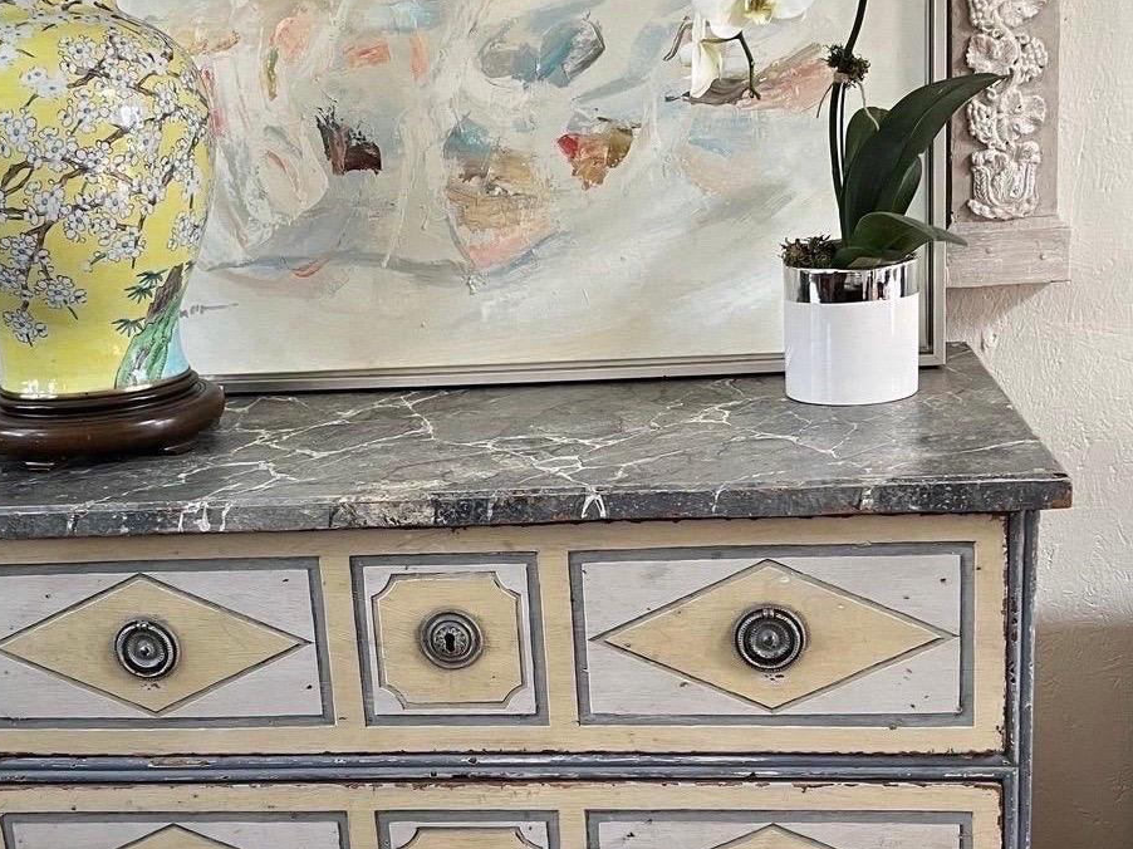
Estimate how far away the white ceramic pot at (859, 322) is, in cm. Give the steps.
Opposite edges: (851, 267), (851, 407)
True size ≈ 13.6 cm
Apparent size = 407 - 267 = 140 px
Focal length ≈ 1560 px
Depth = focal length * true size / apparent size = 1560 * 13.6 / 140 = 151.5 cm
